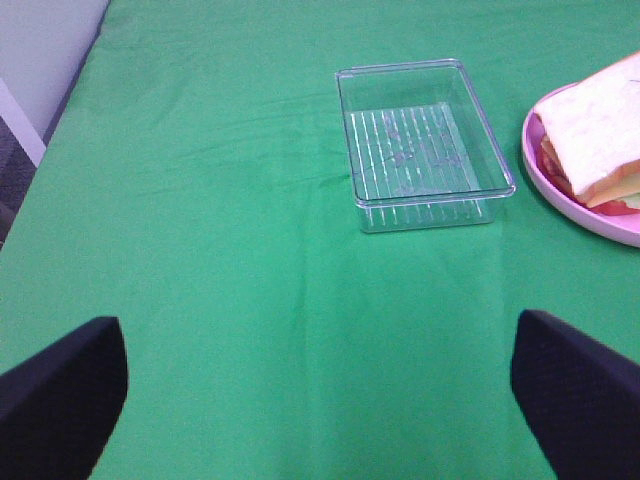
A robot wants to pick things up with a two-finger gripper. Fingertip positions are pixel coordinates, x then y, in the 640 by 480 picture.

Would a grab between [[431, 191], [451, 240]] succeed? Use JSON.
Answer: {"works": true}

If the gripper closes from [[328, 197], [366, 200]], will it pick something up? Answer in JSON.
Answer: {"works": false, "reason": "off_balance"}

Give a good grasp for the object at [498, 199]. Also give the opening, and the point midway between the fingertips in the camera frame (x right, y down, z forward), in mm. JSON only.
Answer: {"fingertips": [[454, 149], [502, 142]], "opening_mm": 47, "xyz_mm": [155, -70, 479]}

